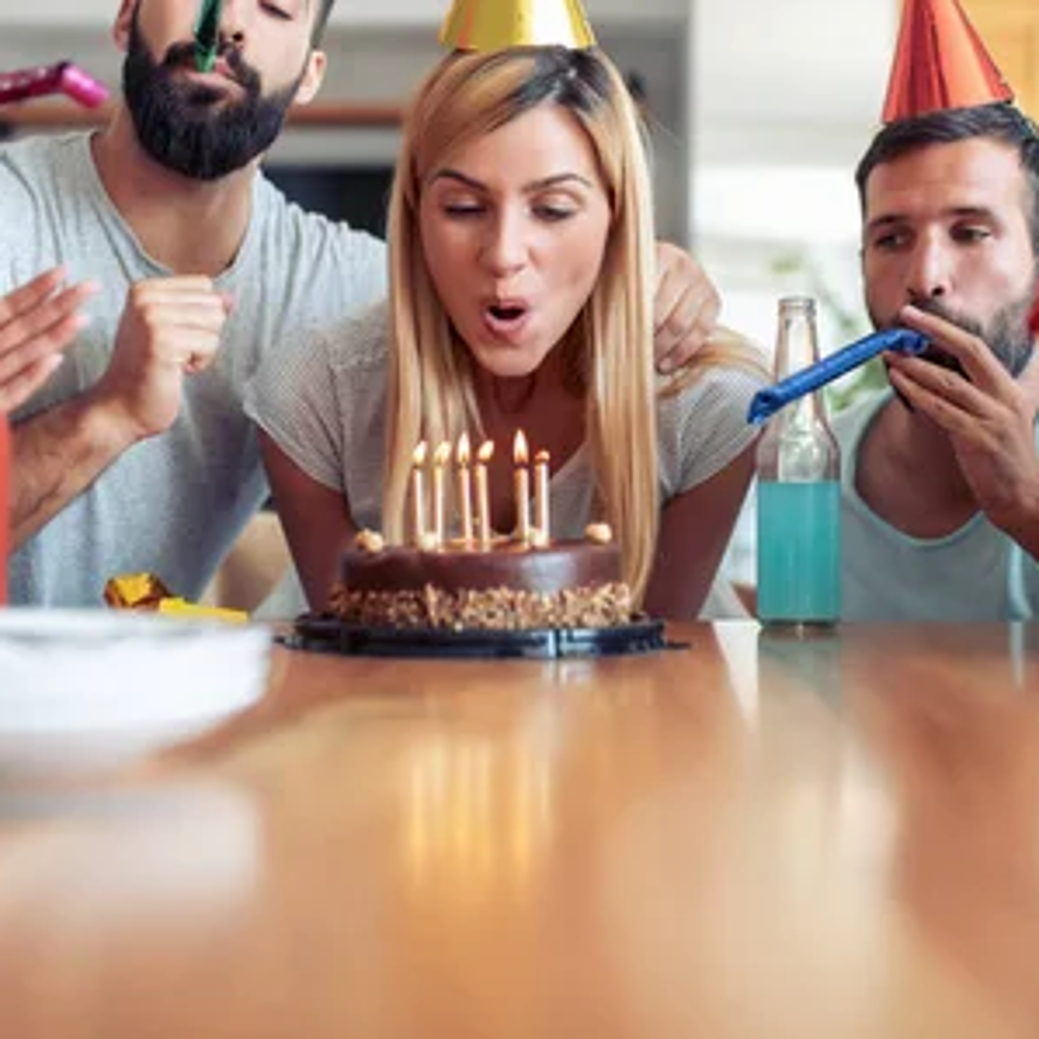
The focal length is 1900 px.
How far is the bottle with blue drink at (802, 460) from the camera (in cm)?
165.4
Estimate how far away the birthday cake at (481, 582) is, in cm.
135.4
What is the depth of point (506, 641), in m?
1.312
